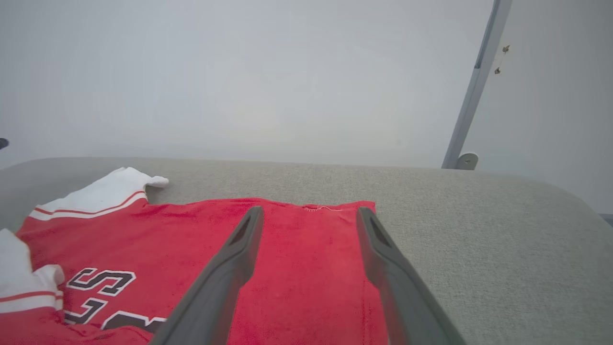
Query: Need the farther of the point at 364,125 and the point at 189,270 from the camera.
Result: The point at 364,125.
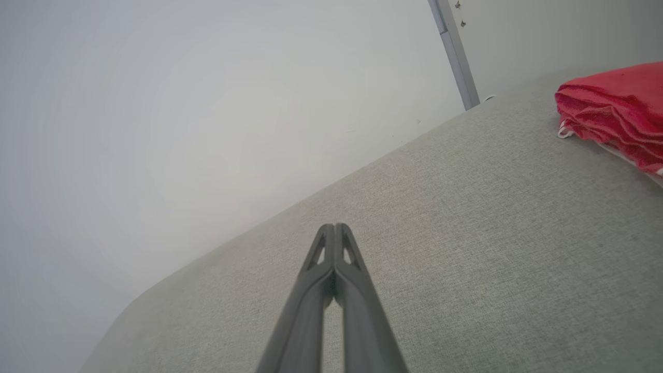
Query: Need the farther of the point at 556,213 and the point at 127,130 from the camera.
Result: The point at 127,130.
